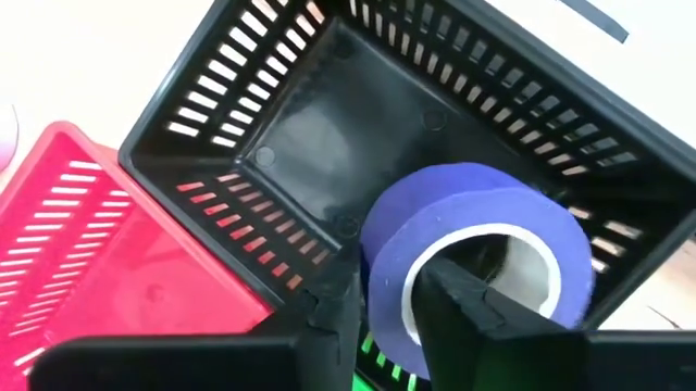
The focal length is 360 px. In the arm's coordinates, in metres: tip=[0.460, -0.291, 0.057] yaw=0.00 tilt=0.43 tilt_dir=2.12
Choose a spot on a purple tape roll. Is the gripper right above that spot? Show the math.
Purple tape roll: pixel (477, 206)
Spot straight below the gripper: (387, 256)
Offset right in the picture ≈ 0.024 m
Offset up in the picture ≈ 0.016 m
Picture right, in the arm's axes = (cos(yaw), sin(yaw)) = (cos(0.00), sin(0.00)) = (1.000, 0.000)
Picture up, in the arm's axes = (-sin(yaw), cos(yaw)) = (0.000, 1.000)
Move = offset right × picture right + offset up × picture up = 0.024 × (1.000, 0.000) + 0.016 × (0.000, 1.000) = (0.024, 0.016) m
New position = tip + move = (0.460, -0.291) + (0.024, 0.016) = (0.484, -0.275) m
Distance to move = √(0.024² + 0.016²) = 0.029 m
Lined up (within 0.02 m)? 0.029 ≥ 0.02, so no
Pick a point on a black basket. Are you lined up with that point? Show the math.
Black basket: pixel (325, 120)
Spot straight below the gripper: (387, 256)
Offset right in the picture ≈ -0.035 m
Offset up in the picture ≈ 0.054 m
Picture right, in the arm's axes = (cos(yaw), sin(yaw)) = (cos(0.00), sin(0.00)) = (1.000, 0.000)
Picture up, in the arm's axes = (-sin(yaw), cos(yaw)) = (0.000, 1.000)
Move = offset right × picture right + offset up × picture up = -0.035 × (1.000, 0.000) + 0.054 × (0.000, 1.000) = (-0.035, 0.054) m
New position = tip + move = (0.460, -0.291) + (-0.035, 0.054) = (0.425, -0.237) m
Distance to move = √((-0.035)² + 0.054²) = 0.064 m
Lined up (within 0.02 m)? 0.064 ≥ 0.02, so no
